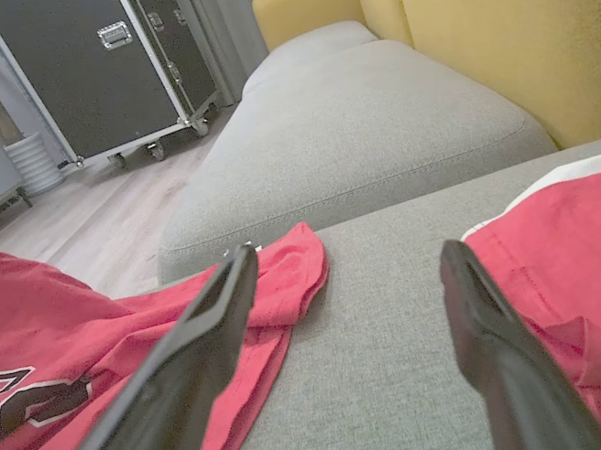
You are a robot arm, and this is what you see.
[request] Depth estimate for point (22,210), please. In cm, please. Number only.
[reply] 290.7
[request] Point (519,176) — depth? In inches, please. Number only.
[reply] 14.3
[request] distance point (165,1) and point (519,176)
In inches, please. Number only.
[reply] 119.6
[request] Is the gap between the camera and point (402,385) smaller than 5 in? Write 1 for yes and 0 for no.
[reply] 0
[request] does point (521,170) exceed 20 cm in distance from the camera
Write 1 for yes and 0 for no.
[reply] 1
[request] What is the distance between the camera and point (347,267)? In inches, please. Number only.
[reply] 12.6
